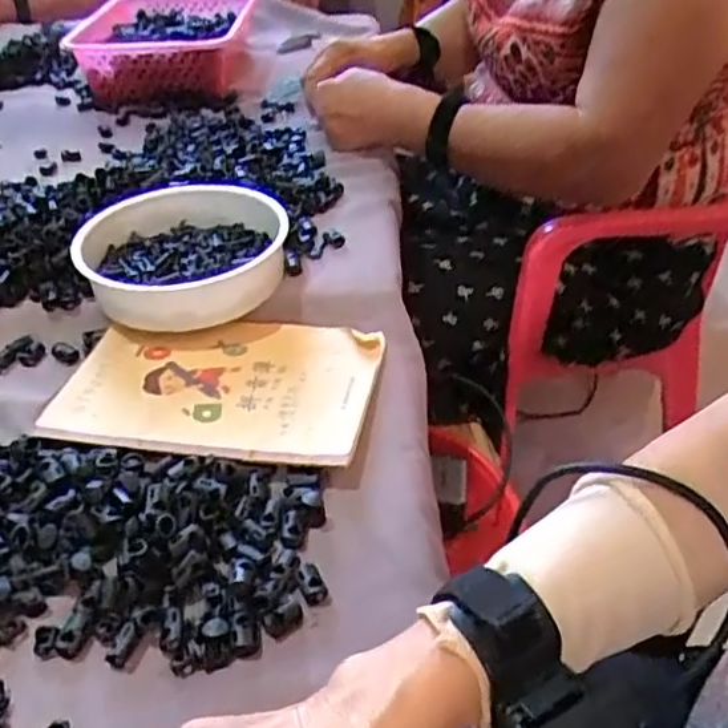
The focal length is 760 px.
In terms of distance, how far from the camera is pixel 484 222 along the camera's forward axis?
33.89 inches

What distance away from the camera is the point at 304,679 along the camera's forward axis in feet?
1.194

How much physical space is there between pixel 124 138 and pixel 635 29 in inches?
22.26

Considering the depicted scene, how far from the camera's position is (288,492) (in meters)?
0.443

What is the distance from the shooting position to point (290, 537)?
1.380ft

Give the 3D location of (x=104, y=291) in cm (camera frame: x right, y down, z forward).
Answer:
(-18.4, -5.1, 53.6)

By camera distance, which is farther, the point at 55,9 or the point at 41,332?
the point at 55,9

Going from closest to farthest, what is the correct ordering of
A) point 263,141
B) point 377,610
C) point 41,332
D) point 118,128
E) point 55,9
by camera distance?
point 377,610, point 41,332, point 263,141, point 118,128, point 55,9

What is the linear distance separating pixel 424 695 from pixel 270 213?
1.371ft

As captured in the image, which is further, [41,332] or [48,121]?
[48,121]

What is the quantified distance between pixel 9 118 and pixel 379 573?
822 mm

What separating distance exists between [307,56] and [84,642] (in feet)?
3.486

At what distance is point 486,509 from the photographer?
2.257ft

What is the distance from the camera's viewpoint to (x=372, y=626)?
383 mm

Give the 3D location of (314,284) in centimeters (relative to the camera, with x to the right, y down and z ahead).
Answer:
(-4.0, -6.3, 60.6)

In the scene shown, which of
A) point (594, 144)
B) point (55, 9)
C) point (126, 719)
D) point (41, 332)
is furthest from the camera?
point (55, 9)

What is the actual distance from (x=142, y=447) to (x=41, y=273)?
207mm

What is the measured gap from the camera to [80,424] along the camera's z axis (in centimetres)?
48.9

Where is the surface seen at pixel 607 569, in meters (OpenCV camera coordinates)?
(0.102, 0.086, 0.316)

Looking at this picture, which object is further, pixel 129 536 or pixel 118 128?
pixel 118 128

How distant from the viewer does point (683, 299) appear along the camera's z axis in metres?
0.861

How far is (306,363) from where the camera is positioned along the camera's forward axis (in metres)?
0.534

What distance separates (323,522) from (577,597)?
0.166 metres
